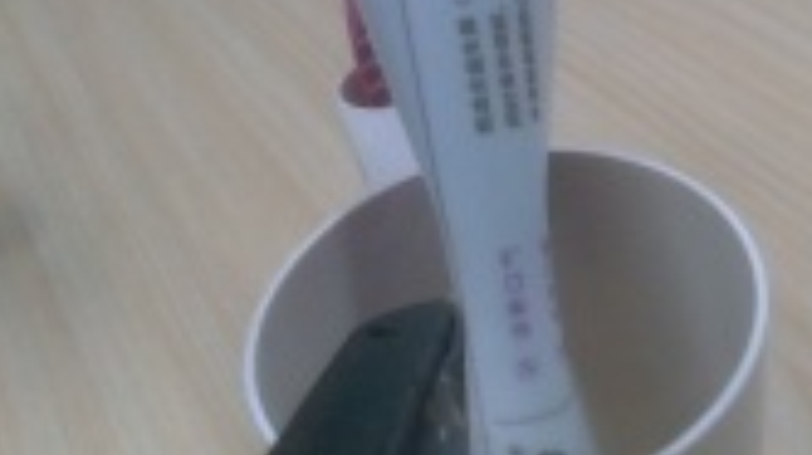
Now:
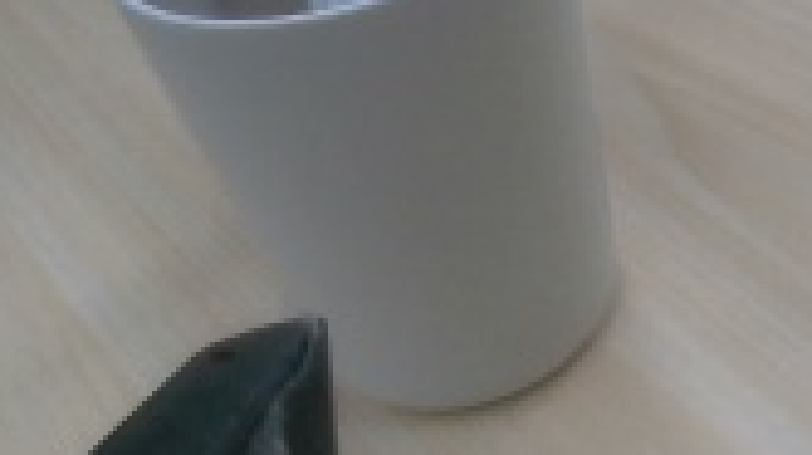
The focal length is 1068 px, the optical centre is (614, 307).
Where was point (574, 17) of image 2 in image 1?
[758, 454]
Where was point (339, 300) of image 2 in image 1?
out of view
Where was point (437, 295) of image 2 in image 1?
out of view
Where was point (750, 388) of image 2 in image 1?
out of view
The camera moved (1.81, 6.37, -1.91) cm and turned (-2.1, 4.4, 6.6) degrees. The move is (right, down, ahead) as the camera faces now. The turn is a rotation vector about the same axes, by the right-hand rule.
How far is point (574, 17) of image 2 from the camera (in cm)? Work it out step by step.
Match in image 1: (758, 454)
Lens distortion: small
With the camera's turn undone = (758, 454) rotated by (2.1, -4.4, -6.6) degrees = (688, 401)
Shift in y = 401 - 17 = 384 px
Pixels from centre = 401 - 307 = 94 px
Depth = (focal length × move down - pixels from centre × move ahead) / shift = (1068 × 6.37 - 94 × (-1.91)) / 384 = (6803.16 - (-179.54)) / 384 = 6982.7 / 384 = 18.2 cm
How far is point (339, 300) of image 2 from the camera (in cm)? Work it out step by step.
Match in image 1: out of view, so can't triangulate
Depth by eye ≈ 19.5 cm
